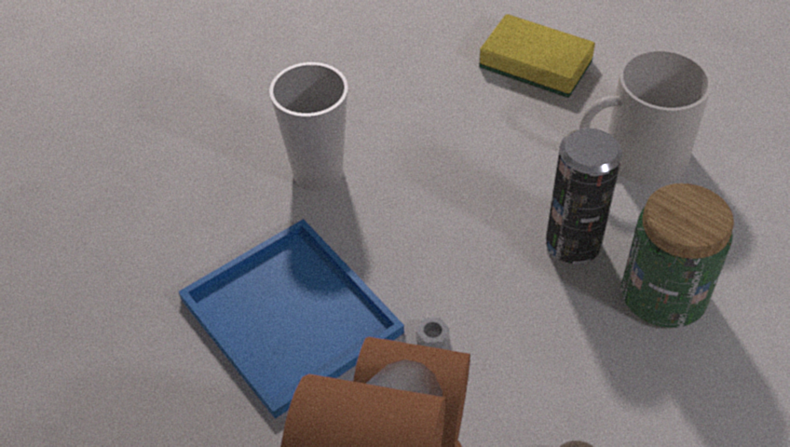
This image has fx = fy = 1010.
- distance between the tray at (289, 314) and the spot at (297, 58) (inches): 13.8
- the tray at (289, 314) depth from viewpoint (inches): 35.9
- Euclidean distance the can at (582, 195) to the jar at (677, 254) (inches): 3.8
